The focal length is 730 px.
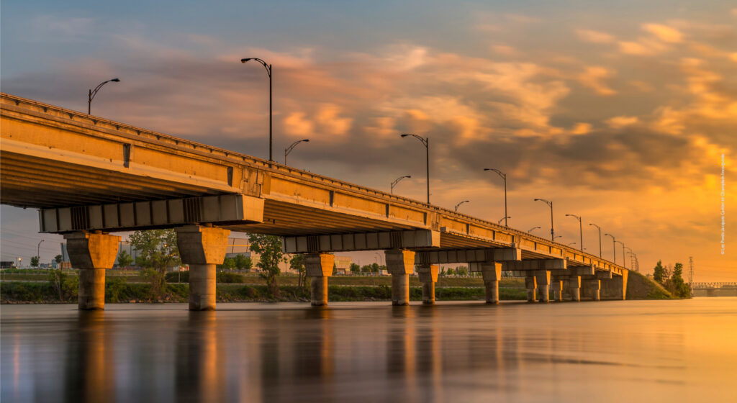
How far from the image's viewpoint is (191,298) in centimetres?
5256

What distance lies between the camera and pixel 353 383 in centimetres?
1184

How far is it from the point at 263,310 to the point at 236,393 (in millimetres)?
53104

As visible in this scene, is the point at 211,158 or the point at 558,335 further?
the point at 211,158

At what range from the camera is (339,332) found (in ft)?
89.5

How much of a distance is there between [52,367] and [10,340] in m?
9.48

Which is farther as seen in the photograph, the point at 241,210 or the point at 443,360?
the point at 241,210

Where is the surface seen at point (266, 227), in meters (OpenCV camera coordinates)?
(-10.21, 2.63, 73.31)

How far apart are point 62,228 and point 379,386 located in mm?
50050

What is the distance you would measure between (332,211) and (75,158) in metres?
26.4

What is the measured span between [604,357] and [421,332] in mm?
11682

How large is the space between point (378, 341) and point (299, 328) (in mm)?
8781

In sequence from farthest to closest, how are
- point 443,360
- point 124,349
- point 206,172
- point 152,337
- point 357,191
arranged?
point 357,191, point 206,172, point 152,337, point 124,349, point 443,360

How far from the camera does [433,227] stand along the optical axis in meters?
78.5

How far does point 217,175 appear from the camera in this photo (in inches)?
1849

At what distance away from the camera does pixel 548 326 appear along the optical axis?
3250cm

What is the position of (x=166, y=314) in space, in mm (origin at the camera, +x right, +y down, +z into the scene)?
(-13772, 7684, 49875)

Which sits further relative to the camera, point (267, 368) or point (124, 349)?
point (124, 349)

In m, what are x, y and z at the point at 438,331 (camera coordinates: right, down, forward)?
(2.71, 5.02, 28.25)

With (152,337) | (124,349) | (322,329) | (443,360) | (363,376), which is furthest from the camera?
(322,329)

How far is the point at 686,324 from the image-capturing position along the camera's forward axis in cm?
3400

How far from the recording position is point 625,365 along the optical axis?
47.8 feet

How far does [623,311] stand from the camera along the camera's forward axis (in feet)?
189
